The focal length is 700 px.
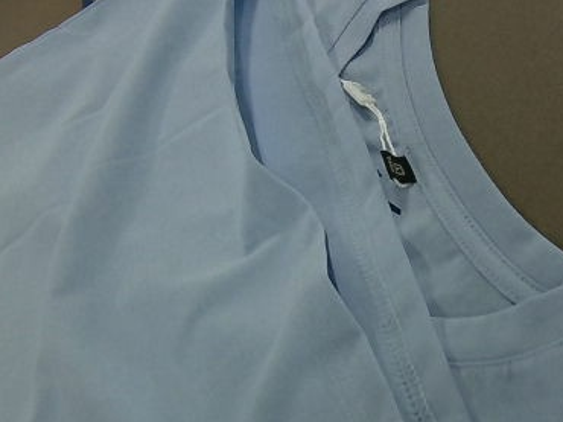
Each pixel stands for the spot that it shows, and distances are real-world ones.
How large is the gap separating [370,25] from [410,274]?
13.4cm

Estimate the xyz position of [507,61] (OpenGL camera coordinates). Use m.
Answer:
(0.094, 0.062, -0.285)

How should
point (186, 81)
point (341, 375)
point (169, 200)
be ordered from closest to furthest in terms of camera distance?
point (341, 375) < point (169, 200) < point (186, 81)

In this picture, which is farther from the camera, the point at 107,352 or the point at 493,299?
the point at 107,352

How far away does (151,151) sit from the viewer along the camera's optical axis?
40.0cm

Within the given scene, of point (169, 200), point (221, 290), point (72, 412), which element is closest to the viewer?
point (221, 290)

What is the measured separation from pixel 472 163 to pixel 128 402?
0.188m

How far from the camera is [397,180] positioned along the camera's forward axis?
0.286 metres

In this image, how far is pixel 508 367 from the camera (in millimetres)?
233

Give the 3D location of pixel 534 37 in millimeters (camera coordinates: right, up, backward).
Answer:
(105, 72, -283)

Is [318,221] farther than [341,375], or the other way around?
[318,221]

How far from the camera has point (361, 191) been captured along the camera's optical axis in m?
0.301

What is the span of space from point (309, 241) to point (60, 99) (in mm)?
255

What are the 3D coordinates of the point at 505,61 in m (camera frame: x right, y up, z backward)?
(0.093, 0.062, -0.286)

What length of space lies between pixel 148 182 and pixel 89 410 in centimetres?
12.1

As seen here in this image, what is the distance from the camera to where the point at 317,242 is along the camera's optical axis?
0.983ft

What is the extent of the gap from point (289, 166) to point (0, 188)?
0.779ft

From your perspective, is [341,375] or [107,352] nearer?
[341,375]

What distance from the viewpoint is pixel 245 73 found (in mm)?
381

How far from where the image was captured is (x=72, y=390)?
1.165 ft

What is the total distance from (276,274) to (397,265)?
5.9 centimetres

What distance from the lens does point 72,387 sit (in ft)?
1.168

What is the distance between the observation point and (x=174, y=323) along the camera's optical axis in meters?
0.334
